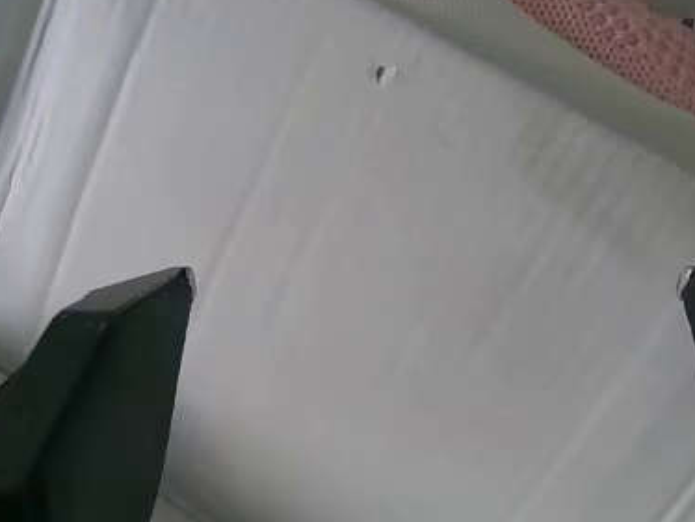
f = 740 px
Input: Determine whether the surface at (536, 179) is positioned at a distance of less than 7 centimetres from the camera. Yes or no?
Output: no
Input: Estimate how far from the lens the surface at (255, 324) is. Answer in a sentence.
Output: Measured from the camera, the surface at (255, 324) is 17.9 centimetres away.
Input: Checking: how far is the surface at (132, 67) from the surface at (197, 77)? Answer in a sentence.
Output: Measured point to point, the surface at (132, 67) and the surface at (197, 77) are 1.8 centimetres apart.
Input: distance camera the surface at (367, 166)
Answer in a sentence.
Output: The camera depth at the surface at (367, 166) is 16.3 centimetres.
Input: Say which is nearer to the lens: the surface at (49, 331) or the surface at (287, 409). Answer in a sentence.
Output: Of the surface at (287, 409) and the surface at (49, 331), the one nearer the lens is the surface at (49, 331).
